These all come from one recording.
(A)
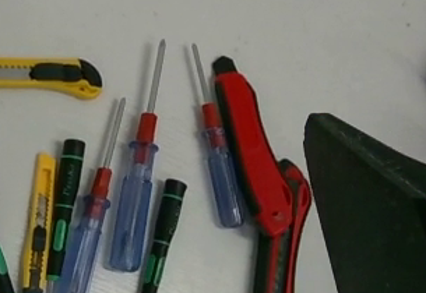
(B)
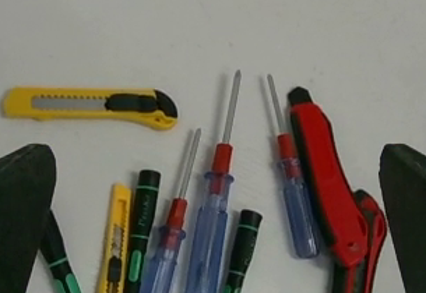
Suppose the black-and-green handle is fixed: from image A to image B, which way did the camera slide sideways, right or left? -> left
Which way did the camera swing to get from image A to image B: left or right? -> left
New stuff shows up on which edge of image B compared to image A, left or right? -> left
